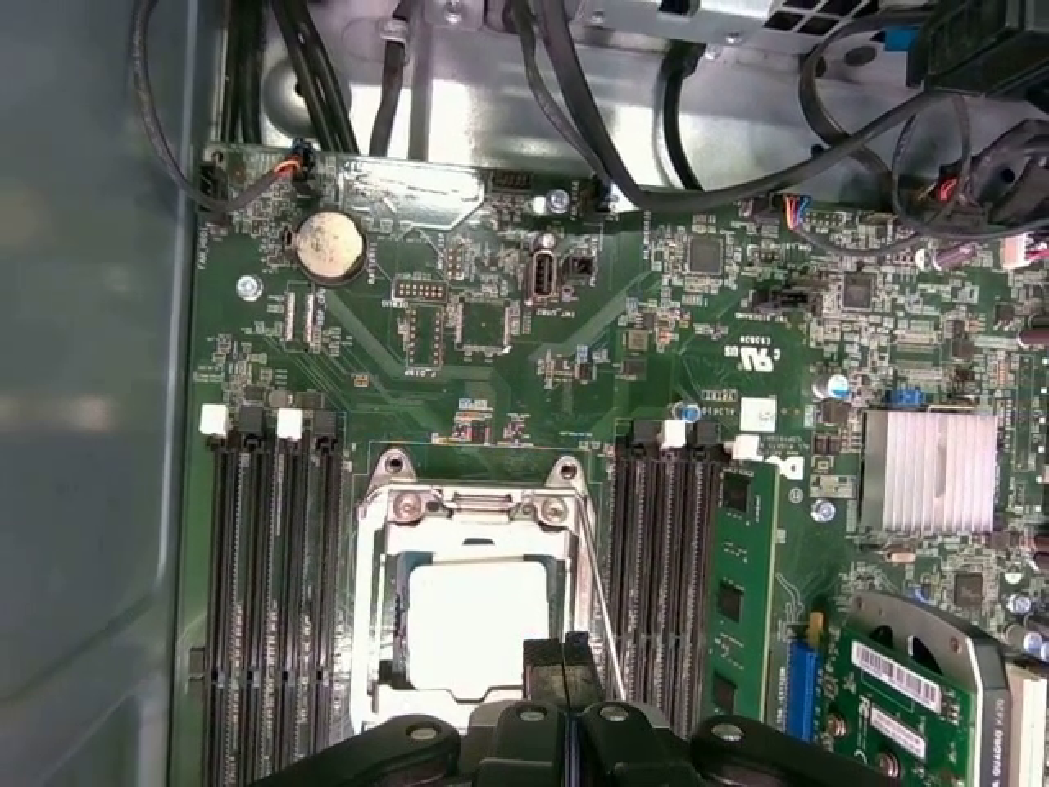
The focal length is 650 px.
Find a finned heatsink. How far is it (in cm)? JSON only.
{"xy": [928, 473], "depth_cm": 22.1}
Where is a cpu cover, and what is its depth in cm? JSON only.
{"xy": [477, 505], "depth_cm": 20.4}
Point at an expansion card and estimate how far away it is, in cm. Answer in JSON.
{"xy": [918, 697], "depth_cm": 17.3}
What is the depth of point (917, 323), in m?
0.233
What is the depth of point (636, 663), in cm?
21.5
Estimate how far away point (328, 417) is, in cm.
18.4
